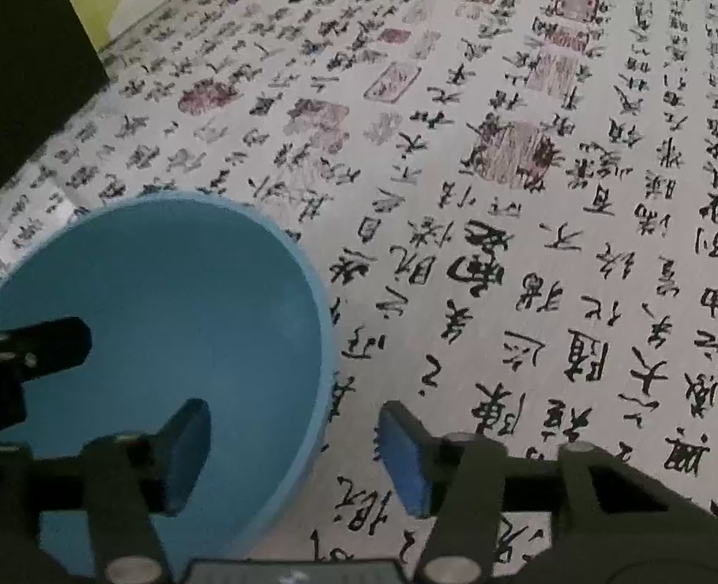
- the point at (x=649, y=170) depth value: 27 centimeters
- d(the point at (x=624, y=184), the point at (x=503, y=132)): 8 centimeters
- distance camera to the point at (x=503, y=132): 30 centimeters
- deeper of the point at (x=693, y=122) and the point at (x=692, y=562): the point at (x=693, y=122)
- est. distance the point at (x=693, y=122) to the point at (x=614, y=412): 21 centimeters
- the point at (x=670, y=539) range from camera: 6 centimeters
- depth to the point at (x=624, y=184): 27 centimeters
